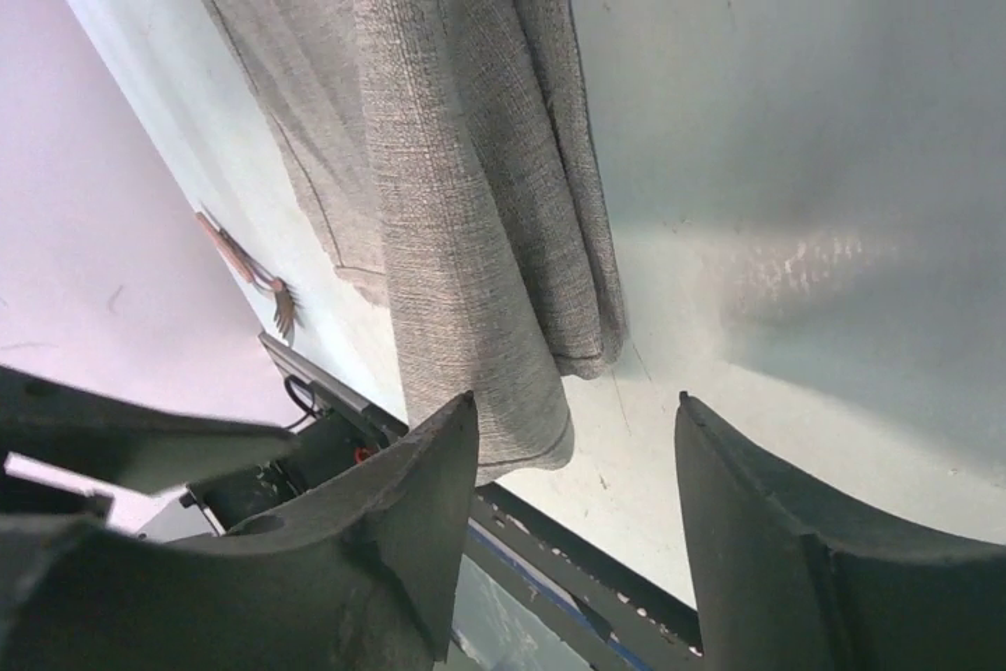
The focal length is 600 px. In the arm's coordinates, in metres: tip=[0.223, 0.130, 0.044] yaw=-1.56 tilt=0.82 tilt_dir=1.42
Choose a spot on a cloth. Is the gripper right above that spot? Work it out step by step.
Cloth: at (418, 91)
Going straight down, the gripper lands at: (669, 334)
Error right in the picture ≈ -0.047 m
Error up in the picture ≈ 0.064 m
Picture right, in the arm's axes = (cos(yaw), sin(yaw)) = (cos(-1.56), sin(-1.56)) = (0.011, -1.000)
Picture up, in the arm's axes = (-sin(yaw), cos(yaw)) = (1.000, 0.011)
Move = error right × picture right + error up × picture up = -0.047 × (0.011, -1.000) + 0.064 × (1.000, 0.011) = (0.063, 0.048) m
Target = tip + move = (0.223, 0.130) + (0.063, 0.048) = (0.286, 0.178) m
Distance to move = √(0.063² + 0.048²) = 0.079 m
Lined up (within 0.02 m)? 0.079 ≥ 0.02, so no
